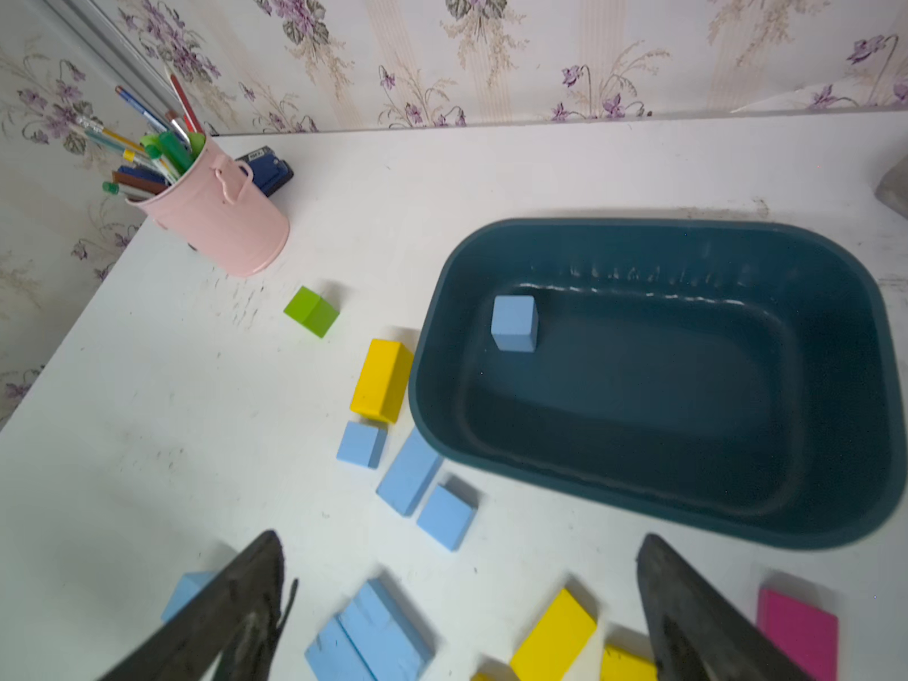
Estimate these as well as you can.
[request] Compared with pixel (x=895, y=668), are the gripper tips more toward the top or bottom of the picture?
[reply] top
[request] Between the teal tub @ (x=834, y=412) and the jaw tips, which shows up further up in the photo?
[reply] the teal tub @ (x=834, y=412)
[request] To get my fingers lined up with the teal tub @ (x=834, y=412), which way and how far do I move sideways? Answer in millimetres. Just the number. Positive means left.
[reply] -200
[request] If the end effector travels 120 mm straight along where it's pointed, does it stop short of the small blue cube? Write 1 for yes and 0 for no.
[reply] 1
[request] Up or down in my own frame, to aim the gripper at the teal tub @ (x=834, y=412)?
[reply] down
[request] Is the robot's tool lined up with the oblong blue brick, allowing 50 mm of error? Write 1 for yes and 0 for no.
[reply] 0
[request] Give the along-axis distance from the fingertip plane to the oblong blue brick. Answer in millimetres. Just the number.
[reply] 147
